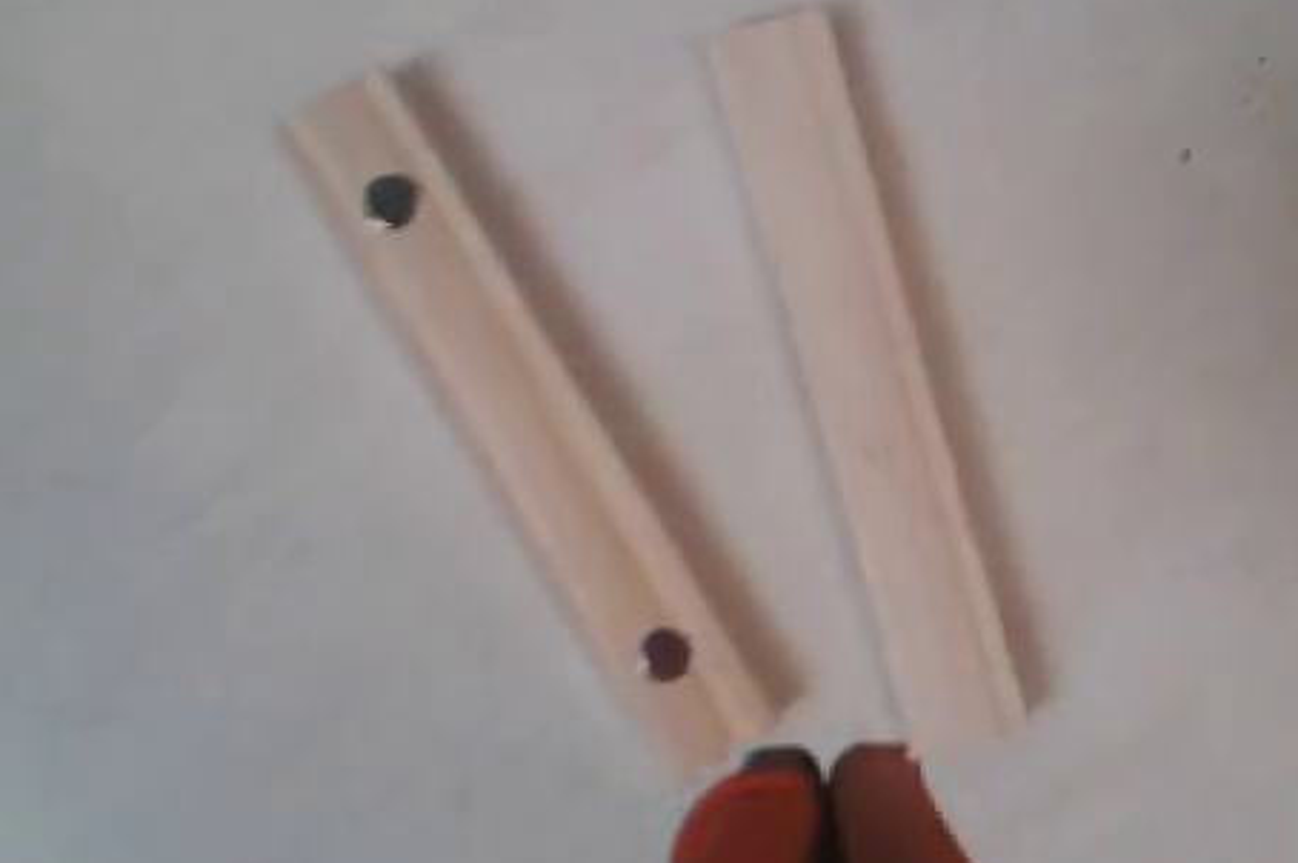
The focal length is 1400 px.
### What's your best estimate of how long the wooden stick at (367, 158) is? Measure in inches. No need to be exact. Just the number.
4

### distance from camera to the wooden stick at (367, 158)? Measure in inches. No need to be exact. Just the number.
8

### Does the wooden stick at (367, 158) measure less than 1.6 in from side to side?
yep

